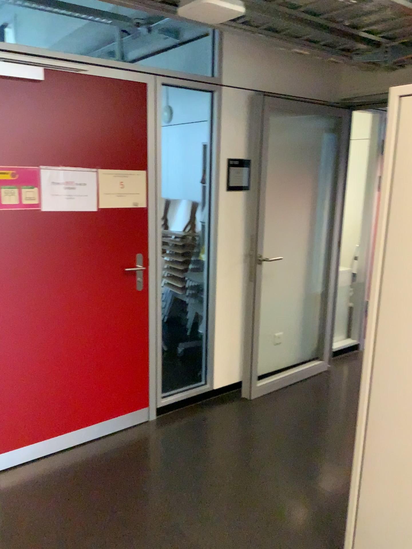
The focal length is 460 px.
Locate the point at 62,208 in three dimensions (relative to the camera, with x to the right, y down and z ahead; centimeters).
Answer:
(-75, -32, 241)

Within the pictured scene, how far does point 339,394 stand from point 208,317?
3.95 ft

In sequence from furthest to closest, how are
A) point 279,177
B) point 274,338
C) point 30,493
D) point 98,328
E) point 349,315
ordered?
point 349,315
point 274,338
point 279,177
point 98,328
point 30,493

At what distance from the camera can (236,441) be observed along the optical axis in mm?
2787

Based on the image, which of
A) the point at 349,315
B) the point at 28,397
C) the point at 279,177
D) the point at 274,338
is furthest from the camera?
the point at 349,315

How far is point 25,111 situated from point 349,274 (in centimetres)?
294

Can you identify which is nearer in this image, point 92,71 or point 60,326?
point 92,71

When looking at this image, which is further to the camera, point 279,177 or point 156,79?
point 279,177

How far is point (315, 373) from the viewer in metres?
3.75

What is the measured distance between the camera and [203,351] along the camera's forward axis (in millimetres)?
3248

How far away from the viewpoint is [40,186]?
2.33 metres

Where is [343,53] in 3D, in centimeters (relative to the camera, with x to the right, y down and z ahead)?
(82, -128, 272)

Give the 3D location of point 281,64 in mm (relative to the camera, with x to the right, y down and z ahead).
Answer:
(515, -1384, 3102)

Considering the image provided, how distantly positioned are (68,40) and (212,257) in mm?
3108

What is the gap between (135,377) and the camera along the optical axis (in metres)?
2.88

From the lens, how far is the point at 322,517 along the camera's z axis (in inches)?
85.9

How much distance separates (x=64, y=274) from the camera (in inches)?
98.0

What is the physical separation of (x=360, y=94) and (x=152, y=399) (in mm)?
2676

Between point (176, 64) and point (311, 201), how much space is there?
236 centimetres

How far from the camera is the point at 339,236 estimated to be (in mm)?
3695

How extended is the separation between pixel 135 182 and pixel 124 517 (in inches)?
68.5

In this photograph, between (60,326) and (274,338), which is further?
(274,338)

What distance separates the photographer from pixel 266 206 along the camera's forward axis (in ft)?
10.6
